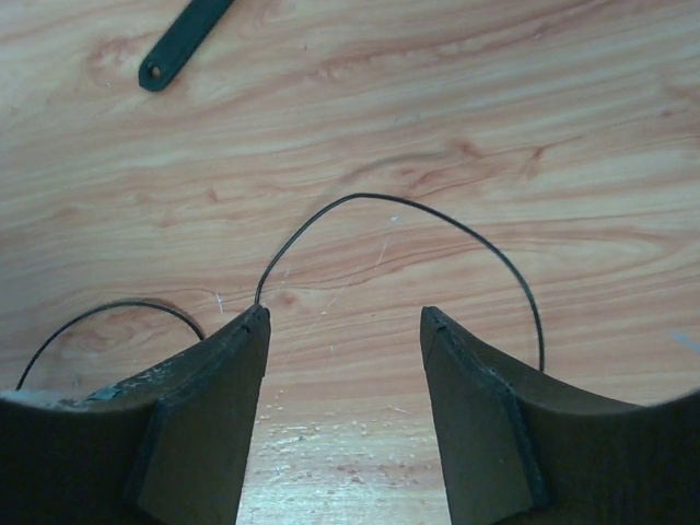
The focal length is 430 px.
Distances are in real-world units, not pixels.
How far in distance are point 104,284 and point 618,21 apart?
0.356m

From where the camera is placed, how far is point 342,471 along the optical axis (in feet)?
0.873

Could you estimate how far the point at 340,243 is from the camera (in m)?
0.262

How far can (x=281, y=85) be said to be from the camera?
0.267 metres

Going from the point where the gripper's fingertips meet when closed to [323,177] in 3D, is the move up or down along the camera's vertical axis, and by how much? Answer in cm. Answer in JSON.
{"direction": "up", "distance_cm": 7.0}

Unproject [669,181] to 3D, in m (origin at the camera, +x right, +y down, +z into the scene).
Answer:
(0.174, -0.042, 0.226)

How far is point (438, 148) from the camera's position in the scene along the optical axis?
0.818ft

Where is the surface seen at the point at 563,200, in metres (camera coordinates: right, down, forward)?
(0.122, -0.033, 0.237)

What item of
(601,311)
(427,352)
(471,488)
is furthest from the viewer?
(601,311)

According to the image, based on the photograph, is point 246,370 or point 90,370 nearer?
point 246,370

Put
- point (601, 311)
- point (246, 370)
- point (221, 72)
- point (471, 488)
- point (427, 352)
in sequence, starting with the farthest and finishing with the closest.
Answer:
point (221, 72)
point (601, 311)
point (427, 352)
point (246, 370)
point (471, 488)

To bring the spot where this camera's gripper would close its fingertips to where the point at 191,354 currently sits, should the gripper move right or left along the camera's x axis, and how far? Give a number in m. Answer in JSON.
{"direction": "left", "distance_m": 0.029}

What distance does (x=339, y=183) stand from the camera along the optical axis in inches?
10.29

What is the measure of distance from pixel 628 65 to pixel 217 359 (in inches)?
10.22

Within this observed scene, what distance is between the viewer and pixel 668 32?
224 mm

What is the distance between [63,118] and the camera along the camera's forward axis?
298 millimetres

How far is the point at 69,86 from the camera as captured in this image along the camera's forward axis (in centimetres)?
29.7

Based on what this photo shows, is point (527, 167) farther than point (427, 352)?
Yes

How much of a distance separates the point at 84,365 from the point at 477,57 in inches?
13.01

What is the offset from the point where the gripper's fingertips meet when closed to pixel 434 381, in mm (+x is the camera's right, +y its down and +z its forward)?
(32, 16, -24)

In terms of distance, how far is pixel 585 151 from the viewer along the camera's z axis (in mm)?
234

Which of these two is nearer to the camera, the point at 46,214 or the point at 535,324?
the point at 535,324

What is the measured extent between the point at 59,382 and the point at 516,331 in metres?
0.316

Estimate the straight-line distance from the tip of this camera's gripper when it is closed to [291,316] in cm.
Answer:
12.5

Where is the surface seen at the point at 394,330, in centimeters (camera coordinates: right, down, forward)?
(2.9, 4.3, 25.7)

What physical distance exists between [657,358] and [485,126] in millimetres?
159

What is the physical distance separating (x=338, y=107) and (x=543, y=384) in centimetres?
21.9
